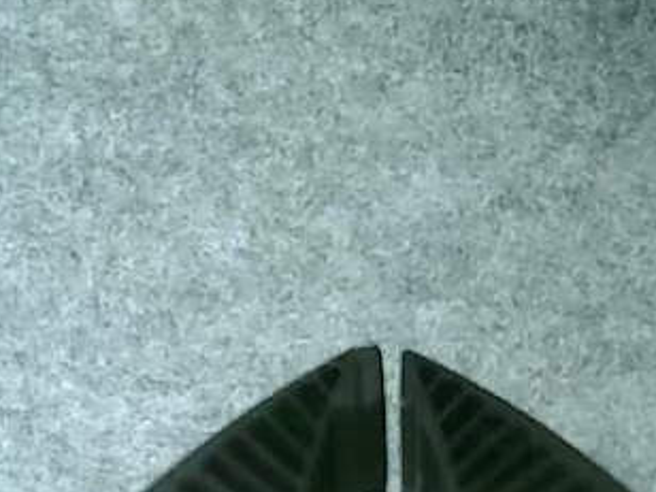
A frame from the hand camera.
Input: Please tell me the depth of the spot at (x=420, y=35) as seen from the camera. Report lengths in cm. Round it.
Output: 21 centimeters
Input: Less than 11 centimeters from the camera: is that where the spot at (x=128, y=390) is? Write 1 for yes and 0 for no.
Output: 0
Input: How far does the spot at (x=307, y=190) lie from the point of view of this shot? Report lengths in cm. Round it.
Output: 22 centimeters
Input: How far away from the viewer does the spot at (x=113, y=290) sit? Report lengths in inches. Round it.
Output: 9 inches
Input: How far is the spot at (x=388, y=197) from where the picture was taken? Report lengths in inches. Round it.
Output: 9 inches
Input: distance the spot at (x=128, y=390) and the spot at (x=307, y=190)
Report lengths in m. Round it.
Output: 0.07 meters
